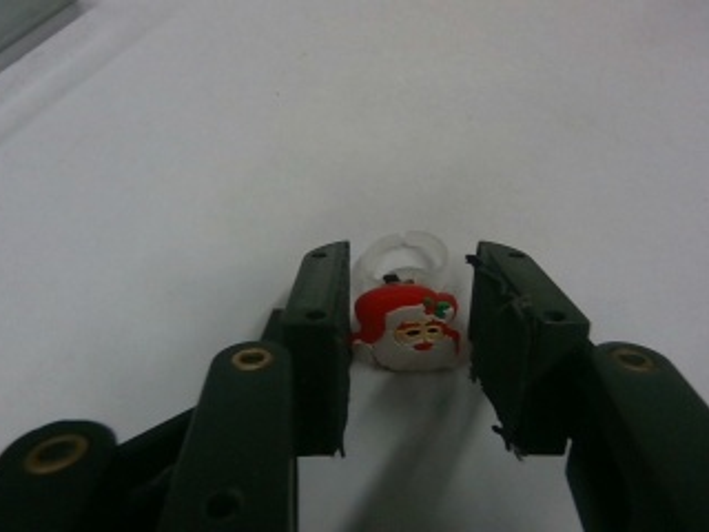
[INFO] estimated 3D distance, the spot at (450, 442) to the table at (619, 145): 9.4 cm.
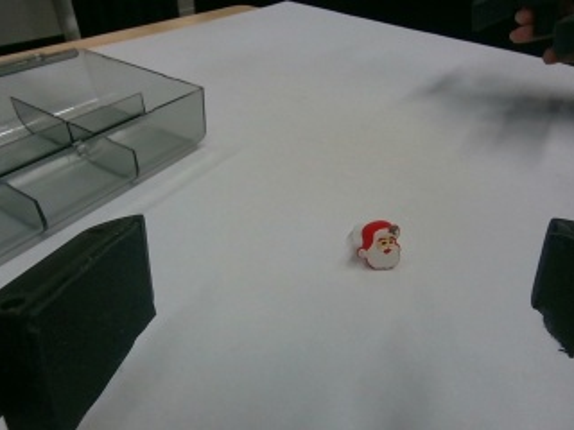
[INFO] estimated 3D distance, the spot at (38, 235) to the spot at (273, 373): 13.8 cm.
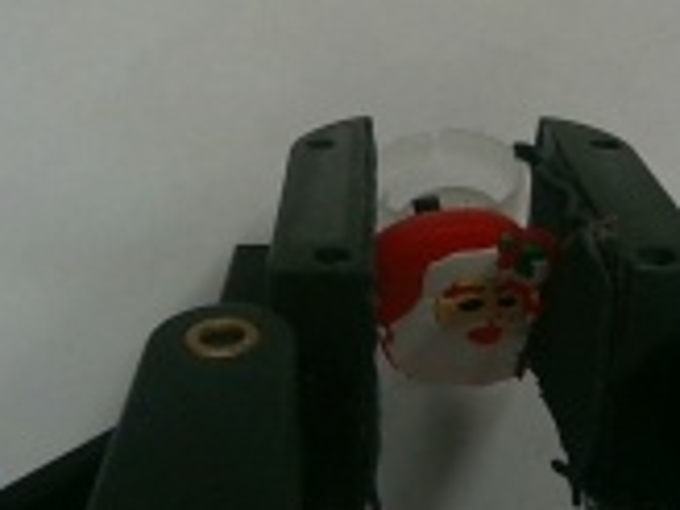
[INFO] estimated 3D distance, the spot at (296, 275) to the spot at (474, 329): 2.0 cm.
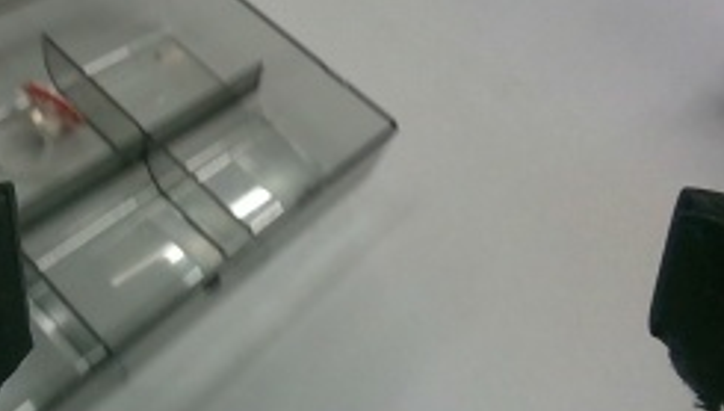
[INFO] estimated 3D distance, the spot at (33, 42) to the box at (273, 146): 10.0 cm.
